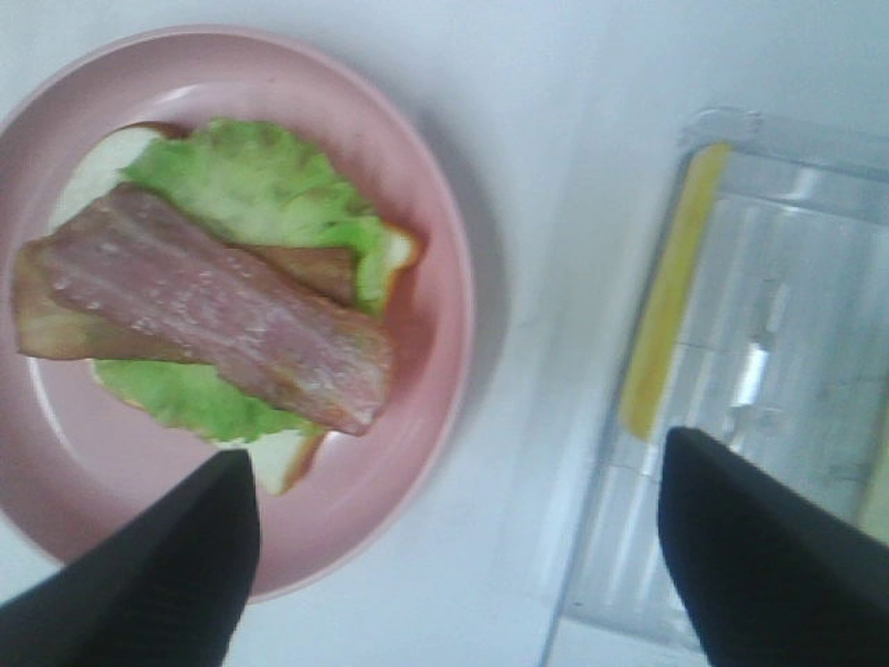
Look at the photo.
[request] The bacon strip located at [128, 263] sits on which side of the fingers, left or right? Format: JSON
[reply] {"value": "left"}
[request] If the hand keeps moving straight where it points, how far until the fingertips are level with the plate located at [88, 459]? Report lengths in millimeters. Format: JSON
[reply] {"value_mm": 147}
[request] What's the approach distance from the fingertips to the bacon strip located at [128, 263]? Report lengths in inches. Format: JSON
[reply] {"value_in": 5.6}
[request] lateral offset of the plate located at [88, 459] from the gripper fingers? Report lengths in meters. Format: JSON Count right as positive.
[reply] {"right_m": -0.142}
